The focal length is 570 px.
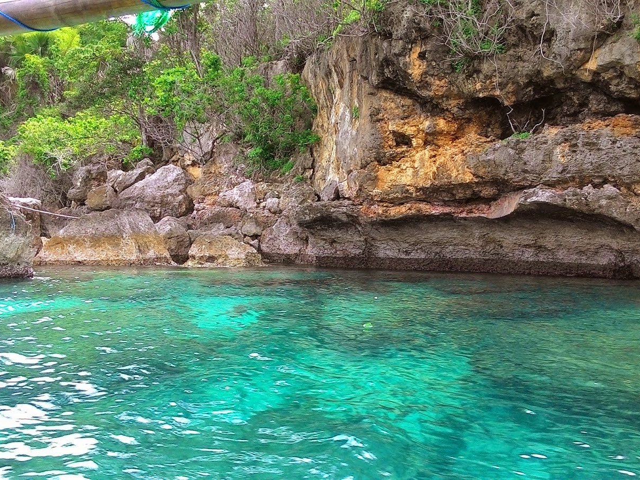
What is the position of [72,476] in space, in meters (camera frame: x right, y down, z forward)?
(-1.28, 1.22, 2.95)

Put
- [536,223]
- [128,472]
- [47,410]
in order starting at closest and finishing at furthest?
[128,472] < [47,410] < [536,223]

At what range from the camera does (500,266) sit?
11779mm

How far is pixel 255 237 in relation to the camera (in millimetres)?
14880

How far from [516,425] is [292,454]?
1.49m

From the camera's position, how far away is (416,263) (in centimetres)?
1271

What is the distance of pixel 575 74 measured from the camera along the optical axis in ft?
34.0

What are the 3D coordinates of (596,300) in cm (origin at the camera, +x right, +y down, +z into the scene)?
(397, 86, 823)

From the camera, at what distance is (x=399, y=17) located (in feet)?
37.8

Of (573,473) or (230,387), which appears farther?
(230,387)

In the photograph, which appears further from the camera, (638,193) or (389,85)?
(389,85)

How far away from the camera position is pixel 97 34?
21570 millimetres

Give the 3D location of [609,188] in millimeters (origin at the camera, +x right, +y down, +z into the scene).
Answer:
(4995, -897, 9869)

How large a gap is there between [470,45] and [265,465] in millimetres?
9850

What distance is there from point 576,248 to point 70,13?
34.5 ft

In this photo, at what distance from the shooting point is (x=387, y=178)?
12394 millimetres

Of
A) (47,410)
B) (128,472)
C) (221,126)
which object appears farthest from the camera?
(221,126)

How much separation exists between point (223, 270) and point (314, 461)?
10.1 m

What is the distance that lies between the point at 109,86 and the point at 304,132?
299 inches

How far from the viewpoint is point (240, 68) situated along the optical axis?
16.8 metres

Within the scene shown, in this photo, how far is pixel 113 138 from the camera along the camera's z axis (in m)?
19.3

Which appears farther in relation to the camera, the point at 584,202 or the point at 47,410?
the point at 584,202

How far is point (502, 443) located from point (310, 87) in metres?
13.8
